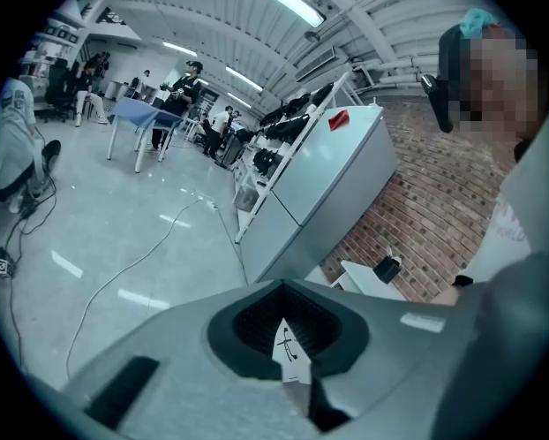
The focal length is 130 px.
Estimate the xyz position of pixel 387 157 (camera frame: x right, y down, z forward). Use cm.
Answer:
(78.7, -43.4, 70.5)

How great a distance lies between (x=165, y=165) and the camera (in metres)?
1.784

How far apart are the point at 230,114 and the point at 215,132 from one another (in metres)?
0.699

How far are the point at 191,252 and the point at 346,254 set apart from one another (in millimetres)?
1297

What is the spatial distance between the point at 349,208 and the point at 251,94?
5.281 m

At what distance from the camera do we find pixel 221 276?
0.984 m

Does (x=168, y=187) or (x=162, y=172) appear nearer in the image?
(x=168, y=187)

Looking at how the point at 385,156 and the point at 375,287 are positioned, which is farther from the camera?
the point at 385,156

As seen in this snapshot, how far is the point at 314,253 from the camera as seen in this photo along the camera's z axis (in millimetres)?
1032

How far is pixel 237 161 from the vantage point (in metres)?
3.596

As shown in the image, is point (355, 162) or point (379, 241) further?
point (379, 241)

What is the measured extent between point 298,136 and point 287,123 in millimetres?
437

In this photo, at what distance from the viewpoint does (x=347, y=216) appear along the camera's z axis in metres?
0.910

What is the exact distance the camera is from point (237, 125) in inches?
153.40

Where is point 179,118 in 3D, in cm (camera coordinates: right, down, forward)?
(-149.5, -154.7, 152.0)

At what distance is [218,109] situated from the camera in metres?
4.172

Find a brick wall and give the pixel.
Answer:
(417, 195)

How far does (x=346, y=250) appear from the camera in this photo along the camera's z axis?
1.069 metres
